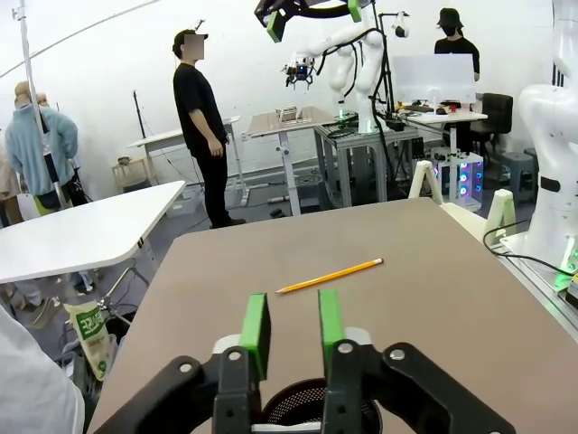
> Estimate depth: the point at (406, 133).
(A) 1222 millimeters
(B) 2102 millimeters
B
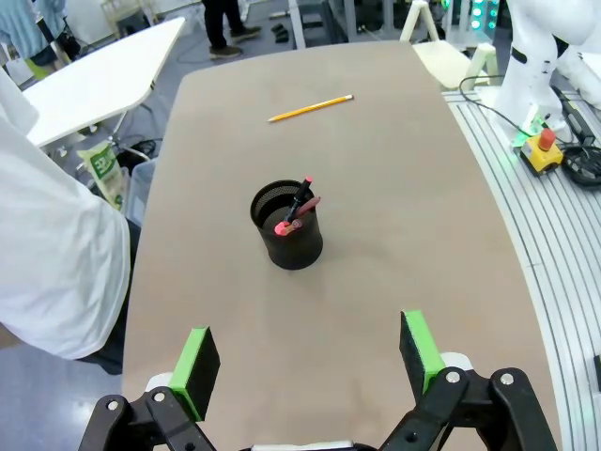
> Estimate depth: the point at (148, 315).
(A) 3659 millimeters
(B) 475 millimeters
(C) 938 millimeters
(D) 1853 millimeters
B
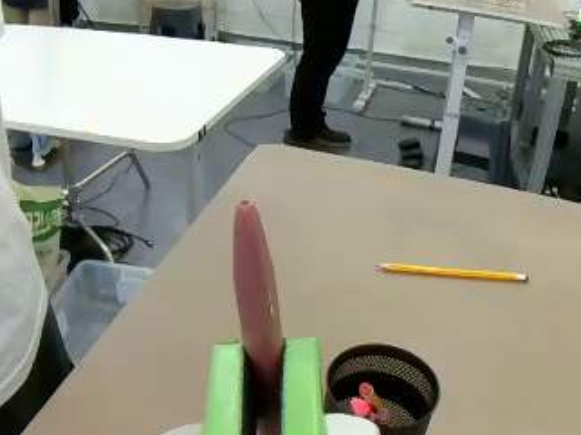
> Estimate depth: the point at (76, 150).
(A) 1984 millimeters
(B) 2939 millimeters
B
